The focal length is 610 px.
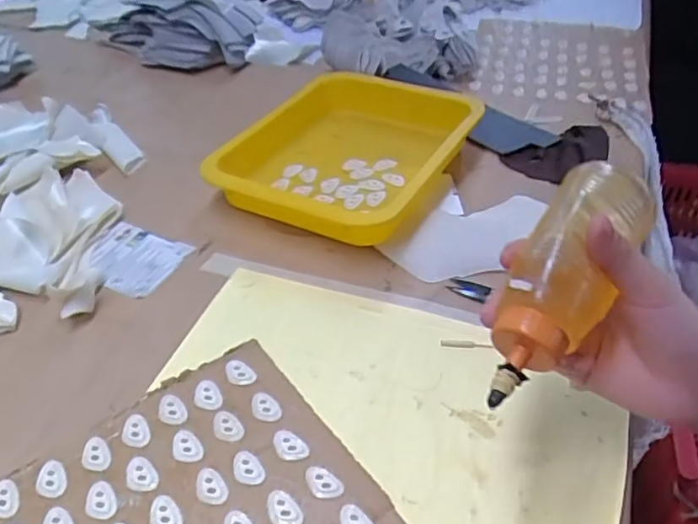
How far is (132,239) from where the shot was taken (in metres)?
0.54

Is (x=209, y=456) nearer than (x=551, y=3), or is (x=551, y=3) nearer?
(x=209, y=456)

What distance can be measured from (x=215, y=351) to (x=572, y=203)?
0.26 meters

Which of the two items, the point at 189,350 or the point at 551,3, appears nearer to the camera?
the point at 189,350

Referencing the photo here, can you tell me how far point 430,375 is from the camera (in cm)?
43.0

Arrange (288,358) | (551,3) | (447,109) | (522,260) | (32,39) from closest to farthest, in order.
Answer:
(522,260) → (288,358) → (447,109) → (32,39) → (551,3)

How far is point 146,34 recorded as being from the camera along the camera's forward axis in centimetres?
81.4

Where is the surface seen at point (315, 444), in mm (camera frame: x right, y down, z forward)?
(-21, 116, 384)

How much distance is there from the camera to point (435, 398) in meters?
0.42

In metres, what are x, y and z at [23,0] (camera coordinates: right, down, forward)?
(-0.551, -0.442, 1.059)

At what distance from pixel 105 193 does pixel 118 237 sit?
0.07 m

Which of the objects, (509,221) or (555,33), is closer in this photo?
(509,221)

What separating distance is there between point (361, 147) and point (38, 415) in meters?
0.41

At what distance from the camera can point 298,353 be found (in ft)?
1.45

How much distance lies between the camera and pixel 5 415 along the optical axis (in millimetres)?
411

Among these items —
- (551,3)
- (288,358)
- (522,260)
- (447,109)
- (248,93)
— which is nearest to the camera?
(522,260)

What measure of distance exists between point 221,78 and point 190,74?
40mm

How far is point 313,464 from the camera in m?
0.37

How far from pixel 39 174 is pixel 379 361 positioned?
383 mm

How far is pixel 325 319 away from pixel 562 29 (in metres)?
0.73

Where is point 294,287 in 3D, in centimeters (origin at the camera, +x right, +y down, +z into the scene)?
(-4.5, 2.1, 50.0)

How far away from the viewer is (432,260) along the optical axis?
0.51m

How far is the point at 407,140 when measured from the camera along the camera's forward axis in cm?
65.7
